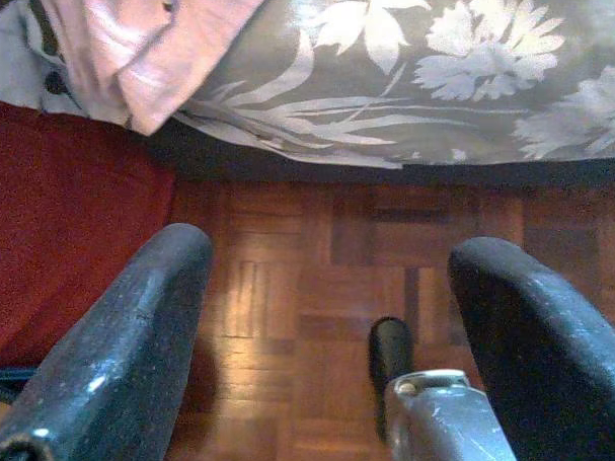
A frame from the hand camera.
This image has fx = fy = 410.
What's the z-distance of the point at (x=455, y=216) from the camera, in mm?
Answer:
Close to 685 millimeters.
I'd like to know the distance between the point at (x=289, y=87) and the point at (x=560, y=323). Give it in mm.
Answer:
The distance is about 321 millimeters.
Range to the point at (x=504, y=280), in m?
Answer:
0.078 meters or so.
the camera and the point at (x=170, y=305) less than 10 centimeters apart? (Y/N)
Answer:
Y
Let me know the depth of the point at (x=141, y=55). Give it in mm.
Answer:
About 282 millimeters.
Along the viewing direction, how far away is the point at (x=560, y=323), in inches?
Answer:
The camera is 2.5 inches from the point at (x=560, y=323).
